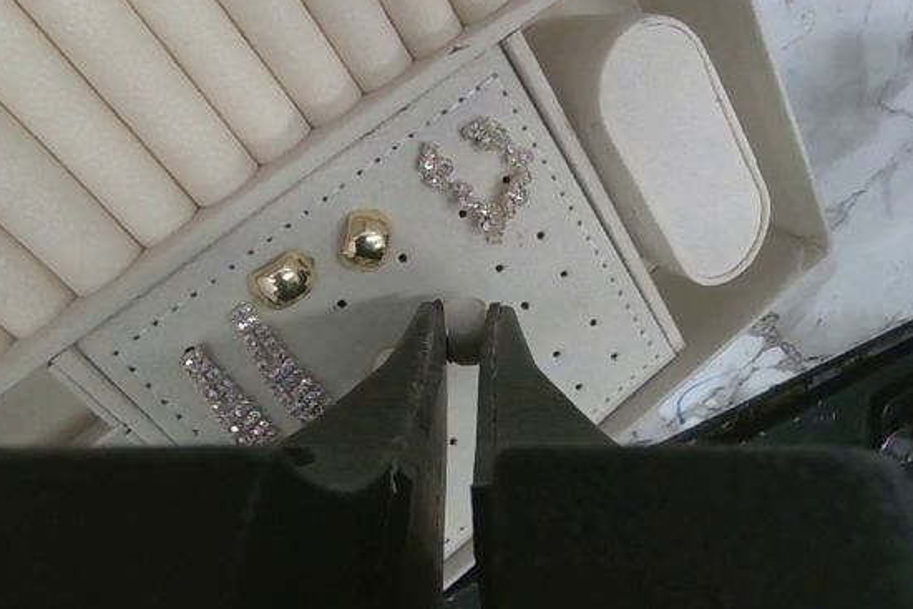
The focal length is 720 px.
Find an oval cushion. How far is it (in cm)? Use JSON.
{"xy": [683, 146], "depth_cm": 16.5}
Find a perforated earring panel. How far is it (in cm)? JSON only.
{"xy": [575, 279], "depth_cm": 17.1}
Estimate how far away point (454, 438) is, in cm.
10.2
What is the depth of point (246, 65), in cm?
13.6
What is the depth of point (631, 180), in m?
0.160
